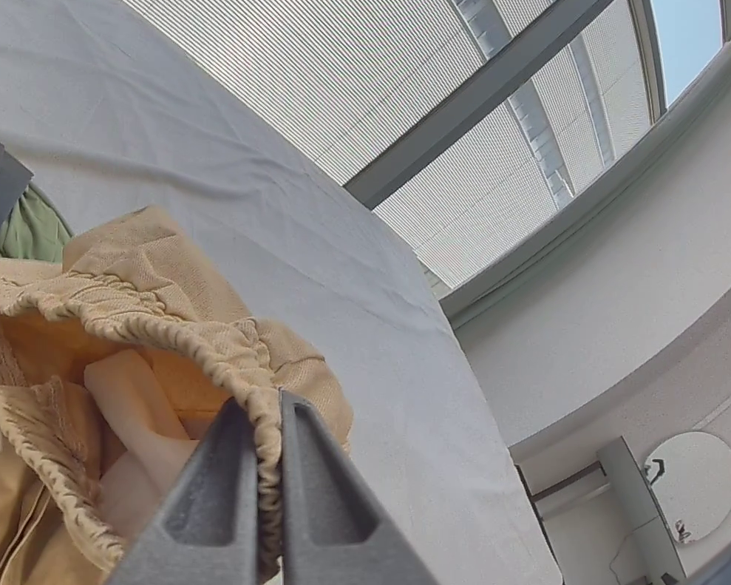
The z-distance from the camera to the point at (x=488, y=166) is 1.73 meters.
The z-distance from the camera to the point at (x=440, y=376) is 1.09 meters.
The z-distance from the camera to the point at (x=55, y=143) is 0.31 meters.
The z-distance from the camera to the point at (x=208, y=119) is 0.74 meters.
